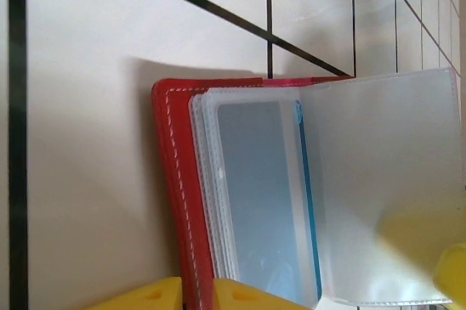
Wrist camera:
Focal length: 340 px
* **fingers to the pale grey-blue credit card at pixel (257,194) forward along the gripper's pointing direction:** 0.029 m
* **hand lateral shift for the pale grey-blue credit card at pixel (257,194):** 0.020 m to the right
* **Image up/down needed from the gripper's centerline for the pale grey-blue credit card at pixel (257,194):** up
